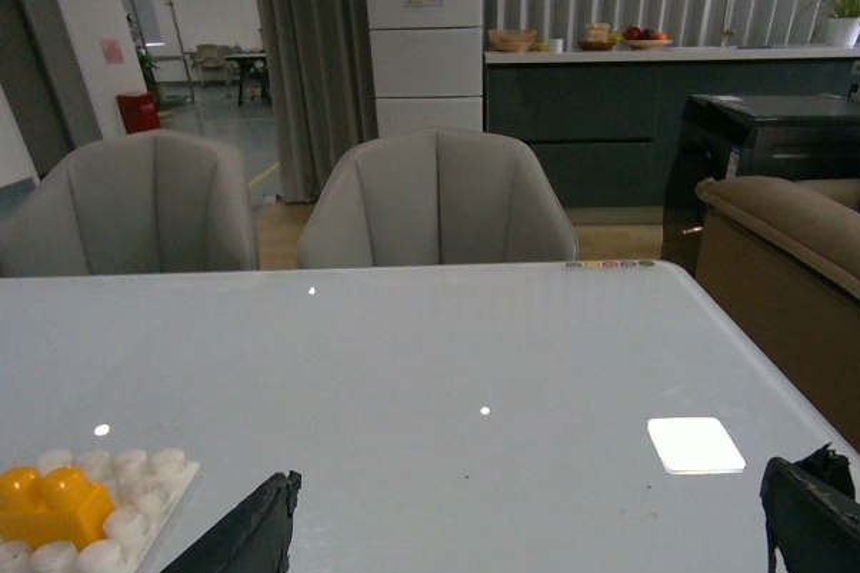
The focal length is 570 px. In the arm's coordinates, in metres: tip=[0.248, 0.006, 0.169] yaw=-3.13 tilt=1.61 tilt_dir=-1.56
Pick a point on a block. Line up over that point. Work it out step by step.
Block: pixel (50, 506)
Where the gripper would land: below the image
Error right in the image ≈ -0.291 m
Error up in the image ≈ 0.209 m
Image right, in the arm's axes = (cos(yaw), sin(yaw)) = (cos(-3.13), sin(-3.13)) = (-1.000, -0.012)
Image up, in the arm's axes = (-sin(yaw), cos(yaw)) = (0.012, -1.000)
Move = error right * image right + error up * image up = -0.291 * (-1.000, -0.012) + 0.209 * (0.012, -1.000) = (0.294, -0.206) m
Goal = tip + move = (0.248, 0.006) + (0.294, -0.206) = (0.542, -0.200) m
Length of the move = sqrt(0.294^2 + (-0.206)^2) = 0.359 m
Lined up already (within 0.02 m)? 0.359 >= 0.02, so no
